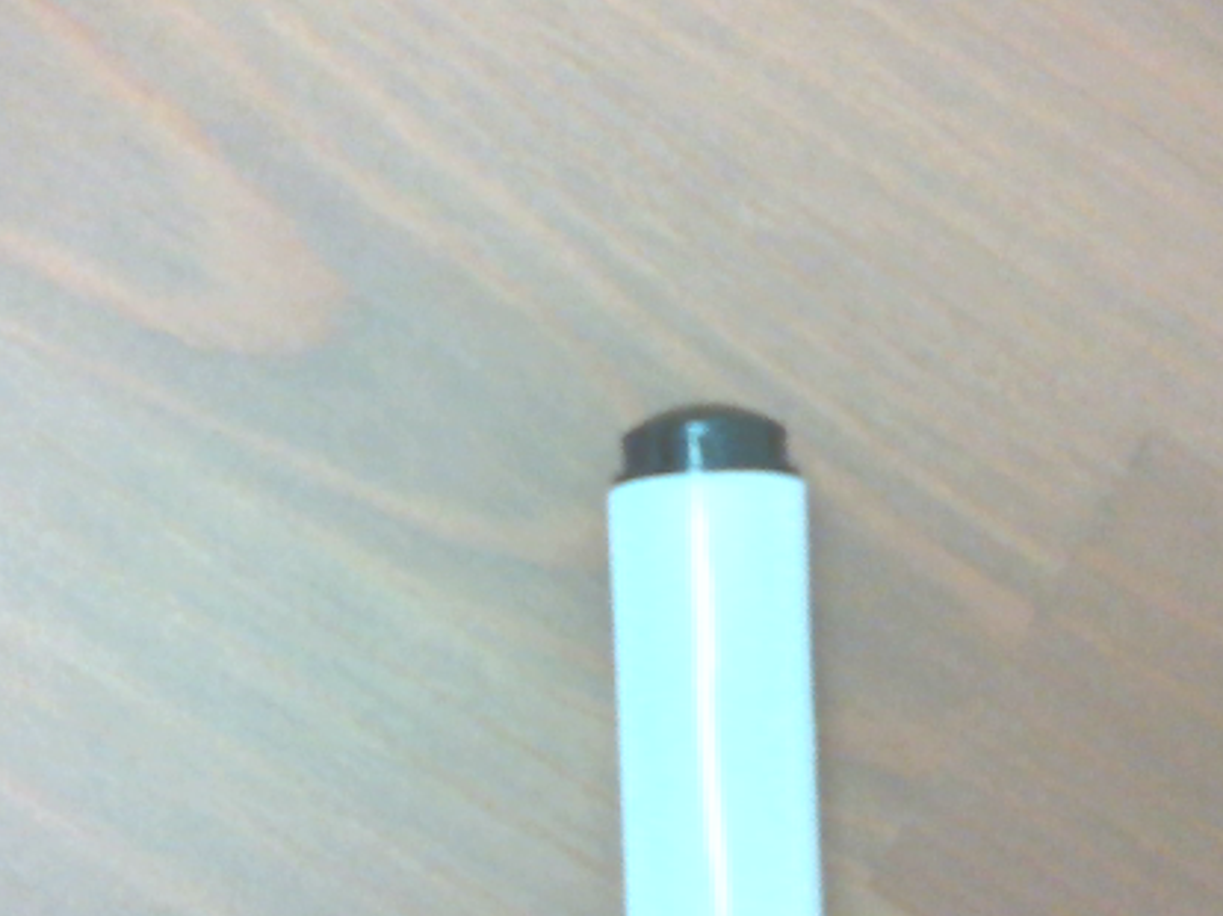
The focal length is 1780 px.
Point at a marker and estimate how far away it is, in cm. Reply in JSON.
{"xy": [710, 556], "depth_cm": 12.9}
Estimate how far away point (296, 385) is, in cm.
14.2
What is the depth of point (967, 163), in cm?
14.6
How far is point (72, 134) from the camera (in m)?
0.142
